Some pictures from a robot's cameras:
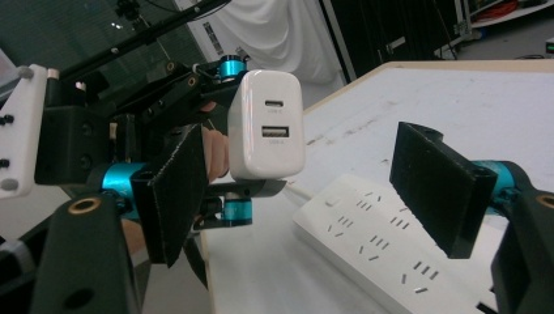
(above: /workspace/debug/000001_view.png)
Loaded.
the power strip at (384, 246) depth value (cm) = 22.4
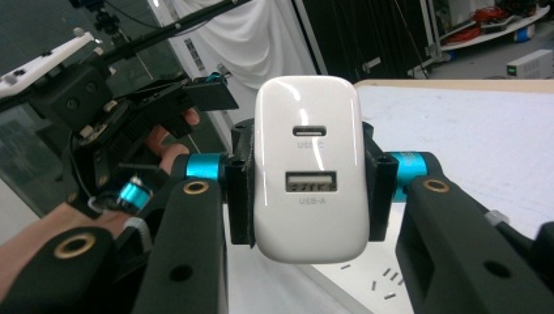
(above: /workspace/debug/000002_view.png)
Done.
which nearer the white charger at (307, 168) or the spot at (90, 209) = white charger at (307, 168)
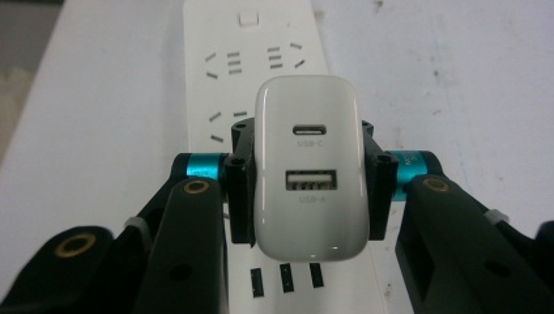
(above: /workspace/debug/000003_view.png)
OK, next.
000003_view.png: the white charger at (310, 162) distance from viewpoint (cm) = 9.1
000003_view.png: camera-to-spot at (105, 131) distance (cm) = 19.2
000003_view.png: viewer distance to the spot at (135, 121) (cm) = 19.4
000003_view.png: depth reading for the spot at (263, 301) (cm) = 12.8
